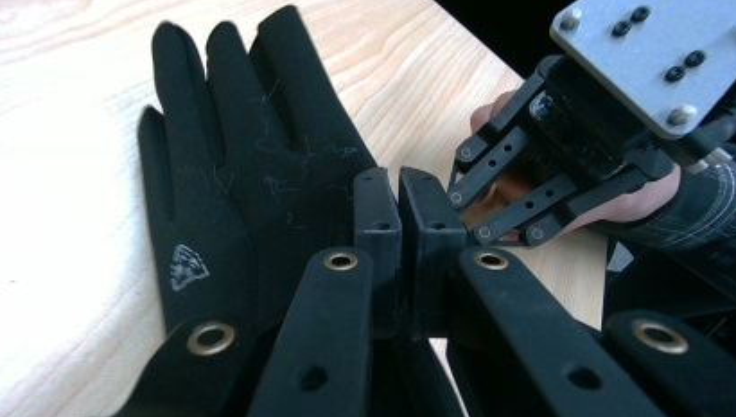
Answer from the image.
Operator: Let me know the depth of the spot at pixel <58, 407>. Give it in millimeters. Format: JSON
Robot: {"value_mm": 118}
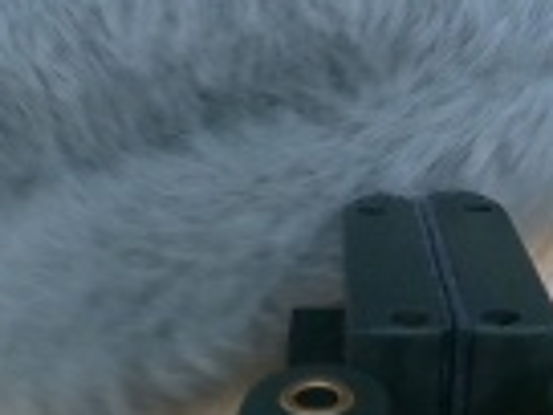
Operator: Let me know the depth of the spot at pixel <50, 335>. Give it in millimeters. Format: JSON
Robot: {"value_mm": 95}
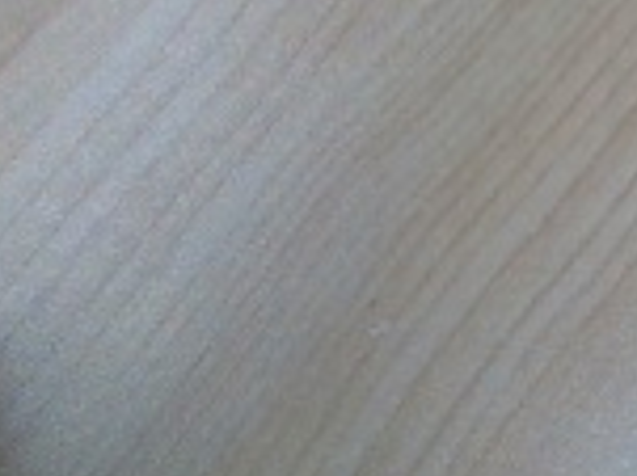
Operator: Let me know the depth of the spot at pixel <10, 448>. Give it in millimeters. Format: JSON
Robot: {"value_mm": 92}
